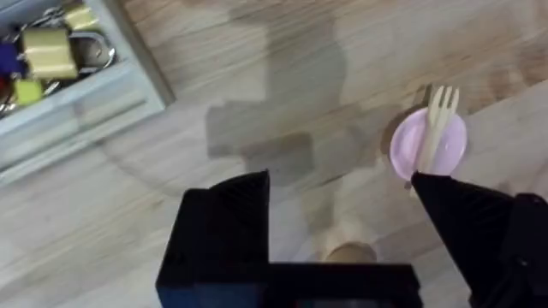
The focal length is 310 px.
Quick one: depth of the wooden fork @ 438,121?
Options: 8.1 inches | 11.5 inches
11.5 inches
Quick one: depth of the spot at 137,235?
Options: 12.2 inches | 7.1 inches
12.2 inches
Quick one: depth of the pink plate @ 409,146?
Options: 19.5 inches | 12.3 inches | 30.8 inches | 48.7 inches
12.3 inches
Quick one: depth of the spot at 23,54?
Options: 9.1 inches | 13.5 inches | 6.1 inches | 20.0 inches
9.1 inches
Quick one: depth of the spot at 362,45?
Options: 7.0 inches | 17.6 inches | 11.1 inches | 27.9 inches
11.1 inches
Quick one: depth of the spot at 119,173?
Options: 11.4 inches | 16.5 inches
11.4 inches
